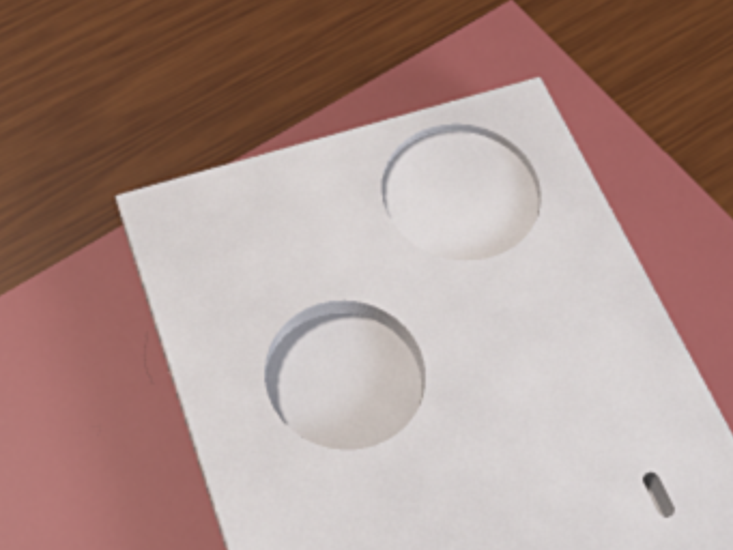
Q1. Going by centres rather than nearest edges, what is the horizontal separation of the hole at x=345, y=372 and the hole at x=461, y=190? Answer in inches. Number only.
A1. 2.8

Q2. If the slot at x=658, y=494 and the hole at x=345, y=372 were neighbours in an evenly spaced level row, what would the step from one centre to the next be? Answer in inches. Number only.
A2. 3.5

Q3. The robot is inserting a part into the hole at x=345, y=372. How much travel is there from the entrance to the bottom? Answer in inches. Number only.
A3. 0.3

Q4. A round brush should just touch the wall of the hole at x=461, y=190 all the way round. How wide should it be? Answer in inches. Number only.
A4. 1.9

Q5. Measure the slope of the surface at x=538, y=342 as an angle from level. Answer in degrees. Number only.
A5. 0

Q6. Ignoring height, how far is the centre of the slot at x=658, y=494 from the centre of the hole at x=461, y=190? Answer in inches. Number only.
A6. 4.1

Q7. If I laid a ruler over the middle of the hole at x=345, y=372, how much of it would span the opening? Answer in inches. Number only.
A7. 1.8

